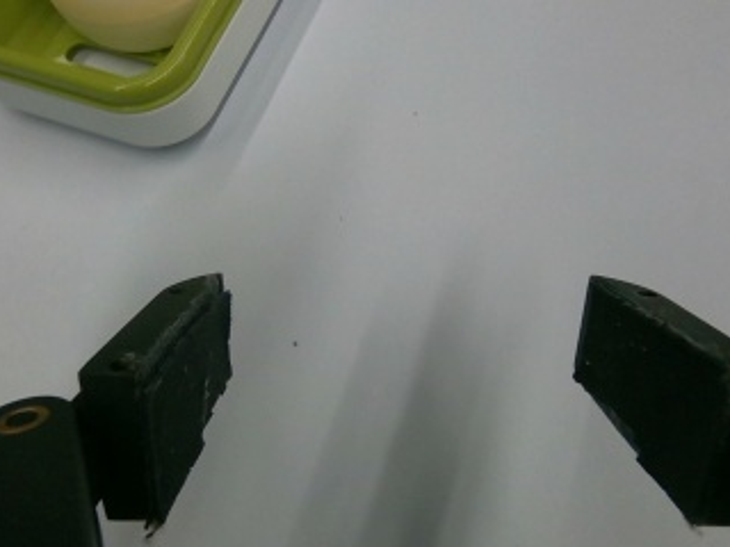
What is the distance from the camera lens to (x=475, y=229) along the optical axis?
16.9 centimetres

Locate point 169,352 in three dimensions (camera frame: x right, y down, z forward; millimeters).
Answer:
(-28, 11, 71)

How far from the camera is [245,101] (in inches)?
7.44

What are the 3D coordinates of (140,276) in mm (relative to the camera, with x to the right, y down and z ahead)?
(-75, 1, 164)

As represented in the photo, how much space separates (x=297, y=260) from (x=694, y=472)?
0.122 meters

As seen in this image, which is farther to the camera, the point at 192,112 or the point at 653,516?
the point at 192,112

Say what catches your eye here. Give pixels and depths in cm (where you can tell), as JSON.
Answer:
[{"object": "soap", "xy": [122, 19]}, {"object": "dish", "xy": [106, 87], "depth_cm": 15.0}]

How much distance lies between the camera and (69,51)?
18.9 centimetres

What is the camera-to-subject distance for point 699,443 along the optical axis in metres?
0.069

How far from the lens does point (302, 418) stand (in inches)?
5.81

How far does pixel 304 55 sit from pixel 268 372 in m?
0.126

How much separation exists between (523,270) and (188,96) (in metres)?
0.124

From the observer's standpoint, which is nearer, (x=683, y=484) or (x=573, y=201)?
(x=683, y=484)

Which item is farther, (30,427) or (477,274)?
(477,274)

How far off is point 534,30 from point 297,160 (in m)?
0.112

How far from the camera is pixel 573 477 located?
142mm

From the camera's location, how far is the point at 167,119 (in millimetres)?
162

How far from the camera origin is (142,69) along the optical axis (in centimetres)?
18.9
